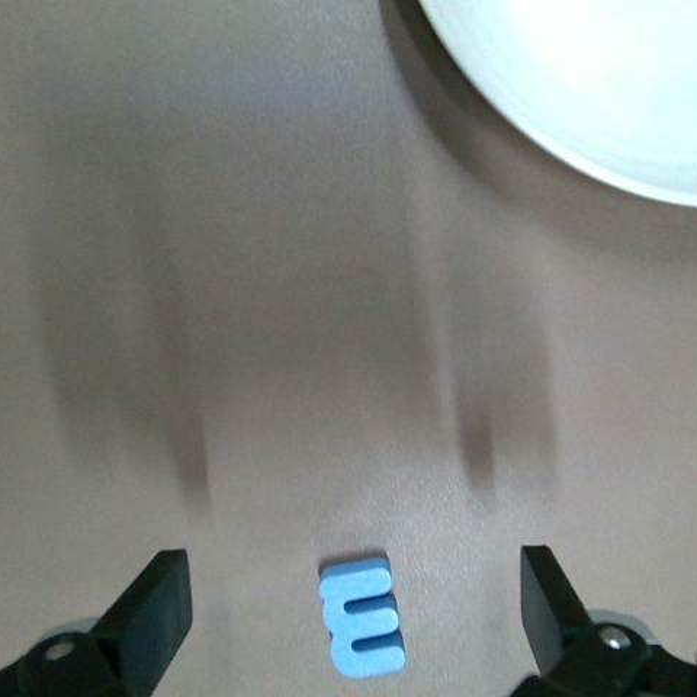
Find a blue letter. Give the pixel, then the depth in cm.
[359, 625], 18.1 cm
